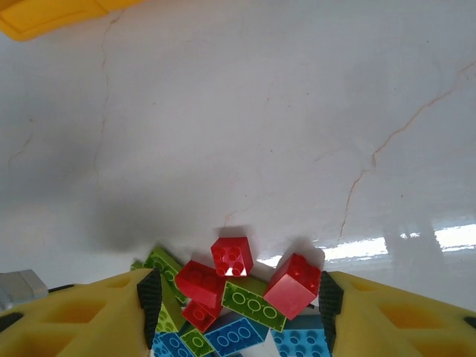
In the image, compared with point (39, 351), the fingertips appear higher.
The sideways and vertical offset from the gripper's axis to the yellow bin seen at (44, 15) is 16.8 centimeters to the left and 8.6 centimeters up.
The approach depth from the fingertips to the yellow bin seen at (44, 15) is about 21.4 centimeters.
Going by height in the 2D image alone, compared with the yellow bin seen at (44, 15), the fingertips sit lower.
